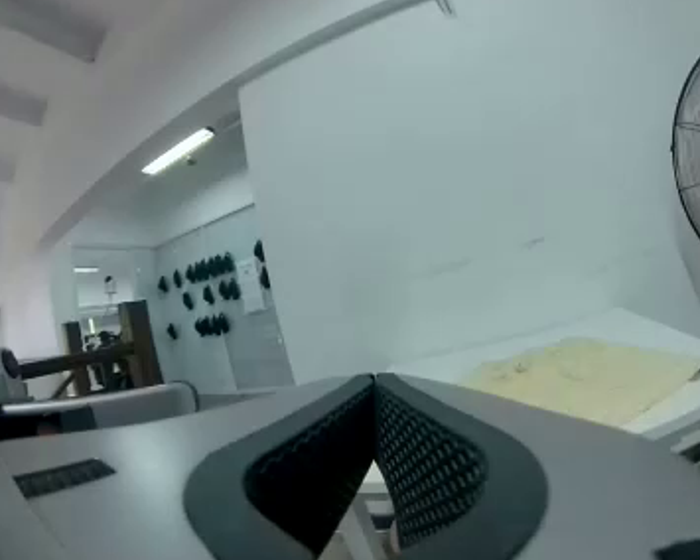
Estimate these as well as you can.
- The surface at (422, 312) to the pants at pixel (594, 373), how far? Use a full sentence.
- The straight-line distance between the surface at (422, 312) and the pants at pixel (594, 373) is 23.2 inches.
- What's the range from the camera to the pants at pixel (594, 373)? Use a full sentence.
- The pants at pixel (594, 373) are at a depth of 19.9 inches.
- How far does the surface at (478, 119) lie from the point of view of this shot? Use a full sentence.
- The camera sees the surface at (478, 119) at a depth of 35.1 inches.
- closer to camera: the surface at (422, 312) or the surface at (247, 202)? Use a full sentence.
- Of the surface at (422, 312) and the surface at (247, 202), the lower depth value goes to the surface at (422, 312).
- Could you estimate how much farther the surface at (288, 168) is from the camera than the surface at (438, 249)? Use a full sentence.
- How much farther the surface at (288, 168) is than the surface at (438, 249) from the camera: 7.9 inches.
- Find the distance between the surface at (156, 0) and the surface at (247, 202). Use a full sentence.
- The real-world distance between the surface at (156, 0) and the surface at (247, 202) is approximately 90.0 inches.
- Of the surface at (156, 0) and the surface at (515, 215), which lies nearer to the camera? Use a full sentence.
- Looking at the surface at (156, 0) and the surface at (515, 215), the camera sits closer to the surface at (515, 215).
- Roughly how far is the surface at (515, 215) from the surface at (438, 249) in the actual scene? Use a full sentence.
- The real-world distance between the surface at (515, 215) and the surface at (438, 249) is approximately 11.3 inches.
